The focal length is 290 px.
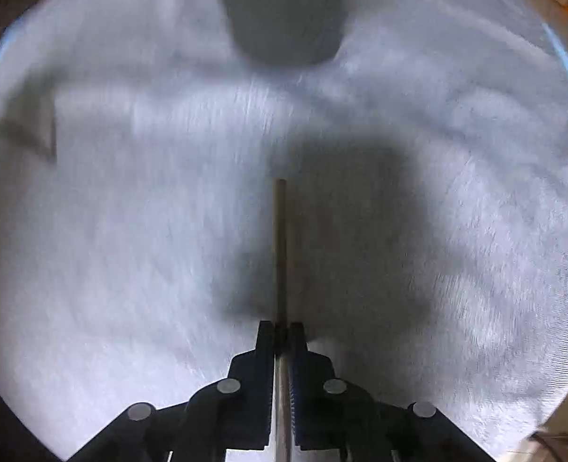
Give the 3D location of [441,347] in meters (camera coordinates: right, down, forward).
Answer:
(0.083, 0.059, 0.127)

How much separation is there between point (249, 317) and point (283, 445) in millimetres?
71

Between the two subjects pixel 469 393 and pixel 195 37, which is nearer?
pixel 469 393

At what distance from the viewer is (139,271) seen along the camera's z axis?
0.145 m

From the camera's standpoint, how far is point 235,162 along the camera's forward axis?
0.509ft

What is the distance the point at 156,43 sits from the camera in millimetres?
185

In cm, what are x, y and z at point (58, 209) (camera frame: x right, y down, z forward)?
(-15.8, -1.9, 15.8)

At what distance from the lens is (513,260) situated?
0.133m

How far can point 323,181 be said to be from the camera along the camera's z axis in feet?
0.489

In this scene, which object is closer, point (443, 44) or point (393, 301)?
point (393, 301)

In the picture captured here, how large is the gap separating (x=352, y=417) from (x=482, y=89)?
22.8 centimetres

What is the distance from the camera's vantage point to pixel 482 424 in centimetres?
10.9

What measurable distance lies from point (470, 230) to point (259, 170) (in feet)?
0.404

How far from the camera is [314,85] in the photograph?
0.163m

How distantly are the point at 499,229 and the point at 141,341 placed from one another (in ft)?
0.710

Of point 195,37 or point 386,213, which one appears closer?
point 386,213

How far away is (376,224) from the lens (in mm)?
143
